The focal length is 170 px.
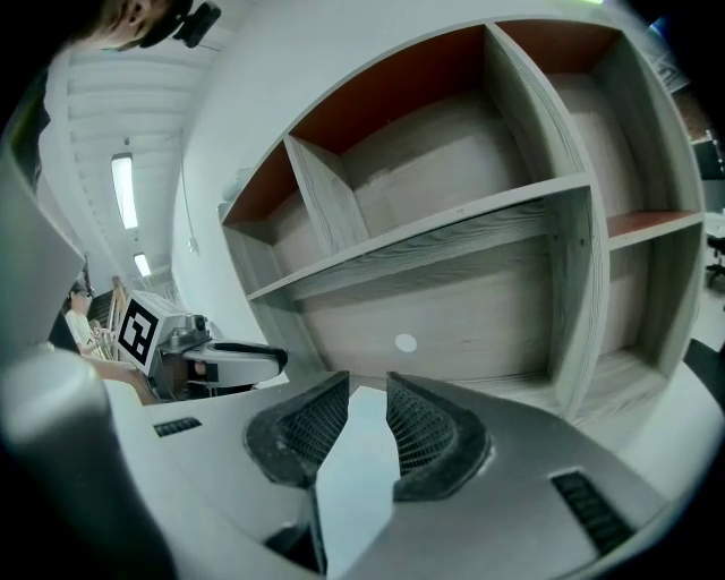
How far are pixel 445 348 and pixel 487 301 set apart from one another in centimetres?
13.1

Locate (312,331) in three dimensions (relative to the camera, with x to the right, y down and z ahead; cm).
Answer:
(-15.8, 13.3, 51.3)

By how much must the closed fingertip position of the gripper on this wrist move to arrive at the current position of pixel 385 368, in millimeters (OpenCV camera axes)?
(67, 159, 322)

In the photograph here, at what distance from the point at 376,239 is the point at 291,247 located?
0.335 m

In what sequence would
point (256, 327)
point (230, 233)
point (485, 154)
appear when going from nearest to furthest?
point (485, 154) → point (230, 233) → point (256, 327)

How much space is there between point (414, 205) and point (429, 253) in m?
0.088

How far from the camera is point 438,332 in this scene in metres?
0.329

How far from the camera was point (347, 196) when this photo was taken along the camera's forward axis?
0.293 metres

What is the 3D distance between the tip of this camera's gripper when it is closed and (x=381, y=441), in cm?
22.1

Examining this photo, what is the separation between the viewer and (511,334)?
25.9cm

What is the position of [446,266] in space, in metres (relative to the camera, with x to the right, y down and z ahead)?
(0.147, -0.038, 0.281)

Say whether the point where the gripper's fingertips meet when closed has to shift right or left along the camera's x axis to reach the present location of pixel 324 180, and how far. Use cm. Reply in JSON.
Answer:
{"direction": "left", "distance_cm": 5.5}

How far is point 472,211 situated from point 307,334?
1.706ft

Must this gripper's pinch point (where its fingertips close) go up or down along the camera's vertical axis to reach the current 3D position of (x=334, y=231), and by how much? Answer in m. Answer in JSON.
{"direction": "up", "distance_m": 0.136}

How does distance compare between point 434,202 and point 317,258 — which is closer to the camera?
point 434,202

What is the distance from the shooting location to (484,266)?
0.251 meters

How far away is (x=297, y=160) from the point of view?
202mm

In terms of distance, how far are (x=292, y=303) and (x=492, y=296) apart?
1.649ft

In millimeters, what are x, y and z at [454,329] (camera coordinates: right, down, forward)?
(181, 80, 311)

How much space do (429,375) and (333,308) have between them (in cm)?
29.1

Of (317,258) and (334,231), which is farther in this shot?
(317,258)

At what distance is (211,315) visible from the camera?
1.258 meters

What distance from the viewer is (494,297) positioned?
25.7cm

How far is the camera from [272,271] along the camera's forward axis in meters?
0.465

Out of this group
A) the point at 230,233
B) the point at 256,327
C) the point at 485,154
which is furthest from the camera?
the point at 256,327

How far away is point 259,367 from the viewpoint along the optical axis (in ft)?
0.461

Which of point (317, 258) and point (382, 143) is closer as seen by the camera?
point (382, 143)
